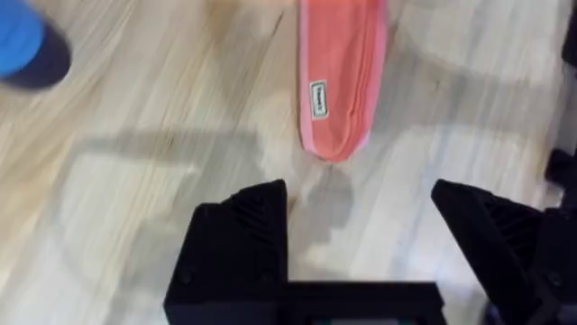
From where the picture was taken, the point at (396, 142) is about 396 millimetres away.
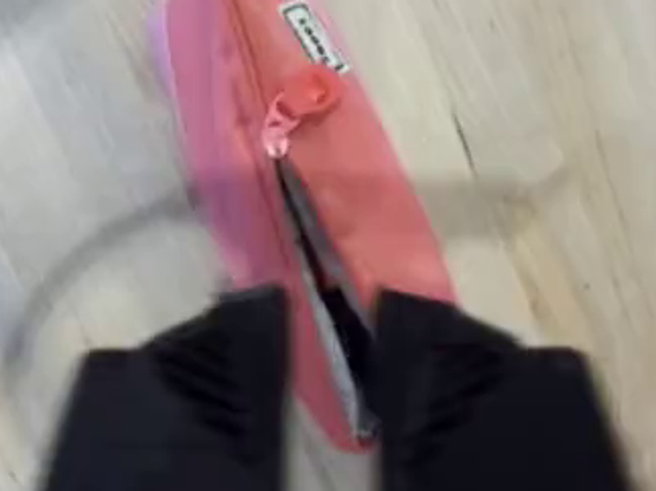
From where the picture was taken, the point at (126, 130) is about 355 millimetres away.
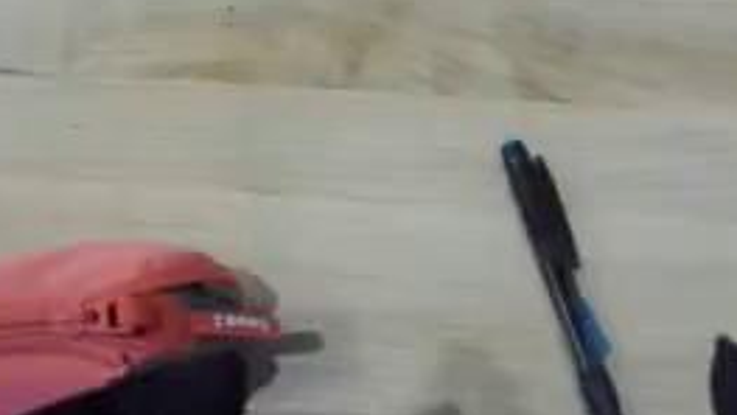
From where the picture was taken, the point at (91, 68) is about 441 millimetres away.
